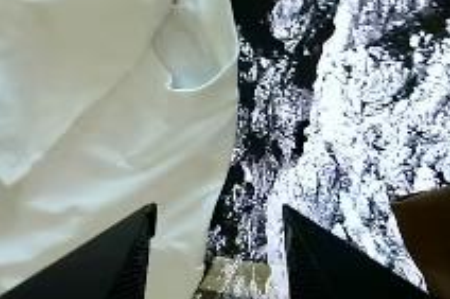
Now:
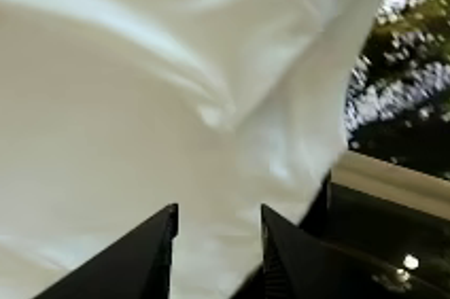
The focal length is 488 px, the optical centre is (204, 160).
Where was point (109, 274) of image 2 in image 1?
on the gripper
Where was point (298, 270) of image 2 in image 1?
on the gripper
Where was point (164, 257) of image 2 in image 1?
on the gripper
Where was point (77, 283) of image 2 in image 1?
on the gripper
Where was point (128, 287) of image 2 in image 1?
on the gripper
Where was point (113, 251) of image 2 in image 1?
on the gripper
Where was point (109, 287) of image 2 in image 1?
on the gripper
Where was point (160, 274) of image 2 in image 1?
on the gripper
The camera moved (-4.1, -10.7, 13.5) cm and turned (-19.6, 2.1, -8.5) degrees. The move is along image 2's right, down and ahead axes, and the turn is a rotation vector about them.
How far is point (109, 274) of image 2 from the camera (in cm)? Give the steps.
Match in image 1: it moves with the camera, so can't triangulate
Depth by eye ≈ 12.3 cm
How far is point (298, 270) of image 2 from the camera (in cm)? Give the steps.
Match in image 1: it moves with the camera, so can't triangulate
Depth by eye ≈ 11.8 cm
